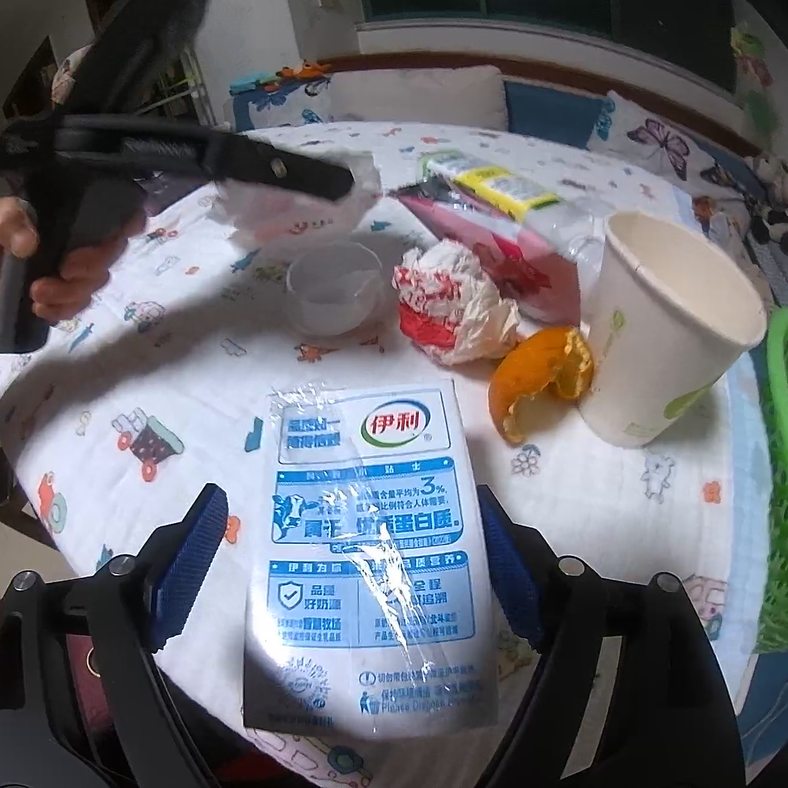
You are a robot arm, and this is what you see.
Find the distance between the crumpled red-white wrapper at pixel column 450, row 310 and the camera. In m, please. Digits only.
0.146

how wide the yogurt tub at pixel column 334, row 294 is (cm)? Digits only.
5.6

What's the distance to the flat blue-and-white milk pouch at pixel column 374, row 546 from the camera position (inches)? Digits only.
3.5

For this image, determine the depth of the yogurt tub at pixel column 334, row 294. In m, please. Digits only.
0.194

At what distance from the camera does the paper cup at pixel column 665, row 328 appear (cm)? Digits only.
8.1

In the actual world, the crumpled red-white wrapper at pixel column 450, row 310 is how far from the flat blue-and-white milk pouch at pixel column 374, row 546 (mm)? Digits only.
99

